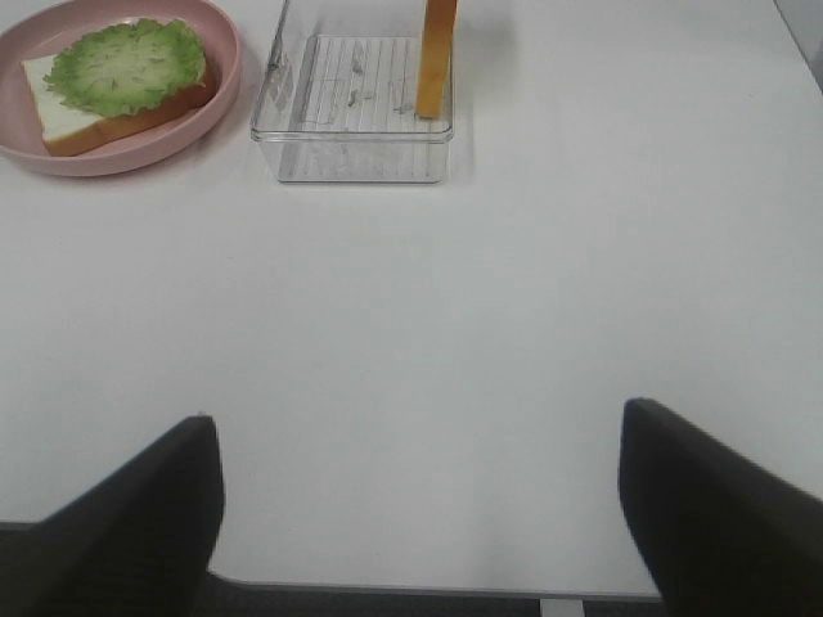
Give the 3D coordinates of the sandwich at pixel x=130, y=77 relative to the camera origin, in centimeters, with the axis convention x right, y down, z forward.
(-20.4, -15.1, 47.1)
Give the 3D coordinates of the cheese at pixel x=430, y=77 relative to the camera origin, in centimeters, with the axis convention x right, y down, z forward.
(1.3, -14.6, 45.0)
